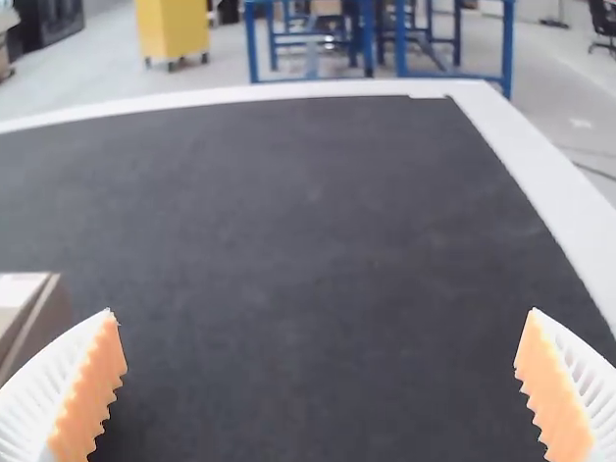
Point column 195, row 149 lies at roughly 0.760 m from the camera.
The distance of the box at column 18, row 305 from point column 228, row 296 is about 0.199 m.
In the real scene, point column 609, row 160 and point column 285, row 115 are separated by 2.325 m, point to point.
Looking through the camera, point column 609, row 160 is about 2.481 m away.
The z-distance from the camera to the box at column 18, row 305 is 0.281 m.
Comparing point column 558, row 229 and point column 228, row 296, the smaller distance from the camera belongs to point column 228, row 296.
